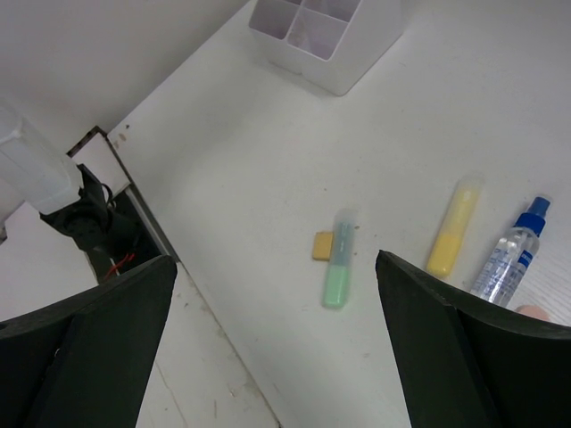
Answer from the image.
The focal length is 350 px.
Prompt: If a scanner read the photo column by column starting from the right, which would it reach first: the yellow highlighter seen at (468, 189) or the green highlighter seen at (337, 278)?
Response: The yellow highlighter.

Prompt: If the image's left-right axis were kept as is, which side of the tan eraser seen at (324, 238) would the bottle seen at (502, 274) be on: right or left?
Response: Right.

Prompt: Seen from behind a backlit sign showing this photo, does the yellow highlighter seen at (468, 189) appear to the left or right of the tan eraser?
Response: Left.

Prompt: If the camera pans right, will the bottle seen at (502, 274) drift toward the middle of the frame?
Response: Yes.

